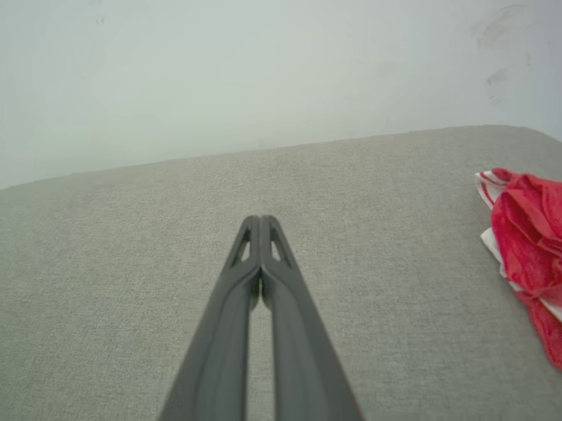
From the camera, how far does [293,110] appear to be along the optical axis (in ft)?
2.04

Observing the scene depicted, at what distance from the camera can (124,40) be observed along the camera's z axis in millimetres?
557

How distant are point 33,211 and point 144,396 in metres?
0.41

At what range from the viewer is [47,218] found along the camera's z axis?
1.325ft

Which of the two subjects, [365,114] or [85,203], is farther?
[365,114]

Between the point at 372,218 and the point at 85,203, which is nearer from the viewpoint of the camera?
the point at 372,218

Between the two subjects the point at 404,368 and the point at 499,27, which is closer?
the point at 404,368

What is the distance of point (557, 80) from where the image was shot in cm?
55.8

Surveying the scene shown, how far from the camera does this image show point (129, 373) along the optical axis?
0.700 feet

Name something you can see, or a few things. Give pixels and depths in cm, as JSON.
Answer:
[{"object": "crumpled red-and-white garment", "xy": [557, 258], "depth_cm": 19.6}]

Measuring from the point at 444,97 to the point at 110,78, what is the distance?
708 millimetres

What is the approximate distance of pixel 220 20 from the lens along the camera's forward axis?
531 millimetres

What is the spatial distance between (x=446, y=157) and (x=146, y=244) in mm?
392

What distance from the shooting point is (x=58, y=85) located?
618mm

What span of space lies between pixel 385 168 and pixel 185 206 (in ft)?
0.88

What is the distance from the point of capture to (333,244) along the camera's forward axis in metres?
0.28

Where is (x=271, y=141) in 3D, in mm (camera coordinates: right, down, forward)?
(-22, -161, 669)

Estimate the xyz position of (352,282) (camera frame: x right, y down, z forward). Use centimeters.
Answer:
(6.0, 6.1, 24.9)
